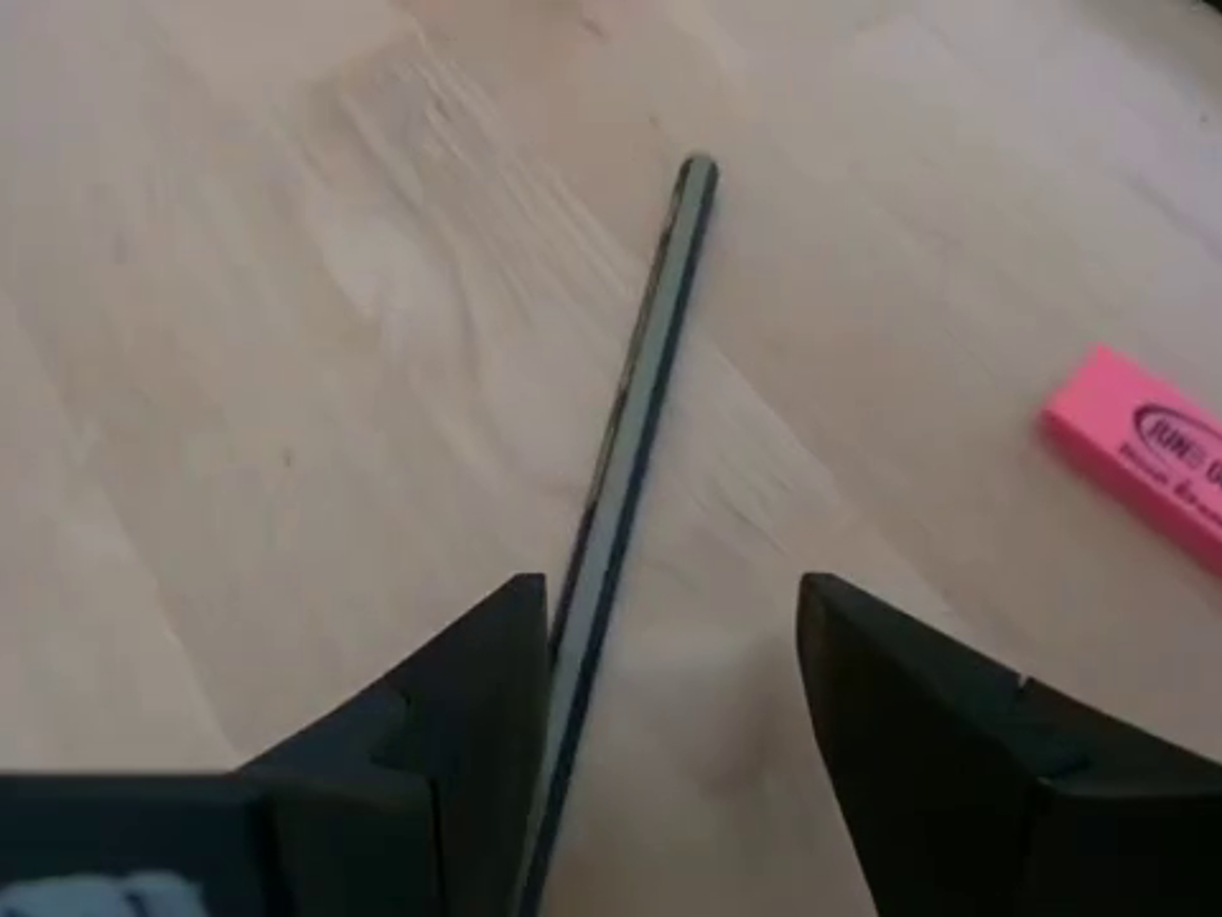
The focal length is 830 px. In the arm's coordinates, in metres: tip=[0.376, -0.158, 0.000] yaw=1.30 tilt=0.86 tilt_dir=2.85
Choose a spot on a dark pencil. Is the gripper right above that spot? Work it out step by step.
Dark pencil: at (640, 406)
Where the gripper would land: (662, 625)
Gap right in the picture ≈ -0.003 m
Gap up in the picture ≈ 0.036 m
Picture right, in the arm's axes = (cos(yaw), sin(yaw)) = (cos(1.30), sin(1.30)) = (0.267, 0.964)
Picture up, in the arm's axes = (-sin(yaw), cos(yaw)) = (-0.964, 0.267)
Move = gap right * picture right + gap up * picture up = -0.003 * (0.267, 0.964) + 0.036 * (-0.964, 0.267) = (-0.036, 0.007) m
Goal = tip + move = (0.376, -0.158) + (-0.036, 0.007) = (0.340, -0.151) m
Length of the move = sqrt((-0.036)^2 + 0.007^2) = 0.037 m
Lined up (within 0.02 m)? 0.037 >= 0.02, so no
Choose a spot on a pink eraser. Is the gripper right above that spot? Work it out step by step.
Pink eraser: at (1200, 485)
Where the gripper would land: (662, 625)
Gap right in the picture ≈ 0.083 m
Gap up in the picture ≈ 0.022 m
Picture right, in the arm's axes = (cos(yaw), sin(yaw)) = (cos(1.30), sin(1.30)) = (0.267, 0.964)
Picture up, in the arm's axes = (-sin(yaw), cos(yaw)) = (-0.964, 0.267)
Move = gap right * picture right + gap up * picture up = 0.083 * (0.267, 0.964) + 0.022 * (-0.964, 0.267) = (0.001, 0.086) m
Goal = tip + move = (0.376, -0.158) + (0.001, 0.086) = (0.377, -0.072) m
Length of the move = sqrt(0.001^2 + 0.086^2) = 0.086 m
Lined up (within 0.02 m)? 0.086 >= 0.02, so no
